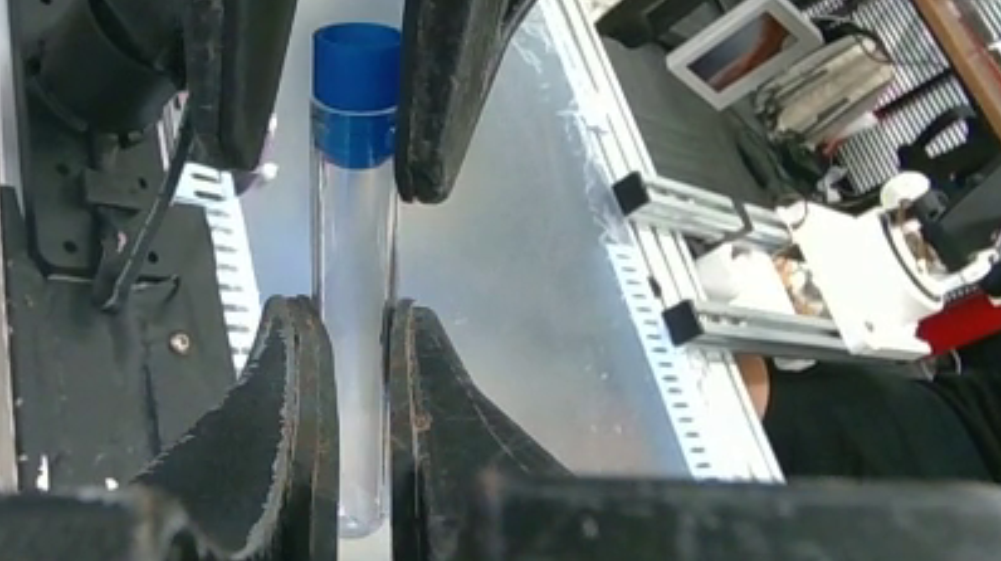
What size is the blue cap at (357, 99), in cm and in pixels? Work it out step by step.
Real span ≈ 1.9 cm
Opposite edges: (357, 23), (357, 167)
Span in the image = 167 - 23 = 144 px
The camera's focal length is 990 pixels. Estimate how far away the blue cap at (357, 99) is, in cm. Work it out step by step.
Depth = focal length · real span / span in the image = 990 · 1.9 / 144 = 13.1 cm
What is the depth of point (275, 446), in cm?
8.9
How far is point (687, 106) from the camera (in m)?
3.341
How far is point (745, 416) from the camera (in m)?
0.760
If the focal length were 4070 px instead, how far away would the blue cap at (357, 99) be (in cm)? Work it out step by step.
Depth = focal length · real span / span in the image = 4070 · 1.9 / 144 = 53.7 cm
